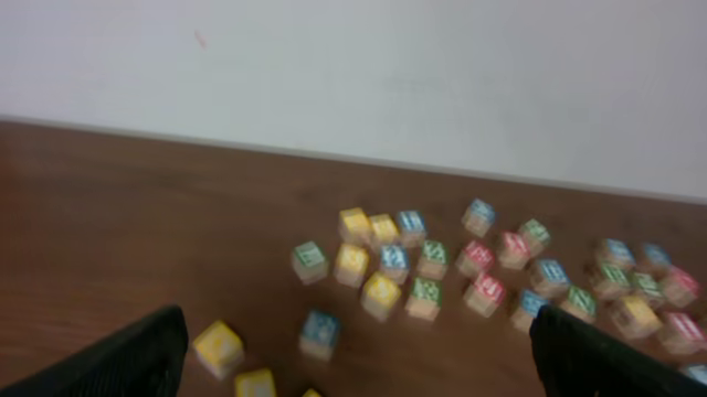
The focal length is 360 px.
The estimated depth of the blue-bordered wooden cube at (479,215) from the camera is 511mm.
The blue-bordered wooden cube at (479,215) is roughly 38mm across.
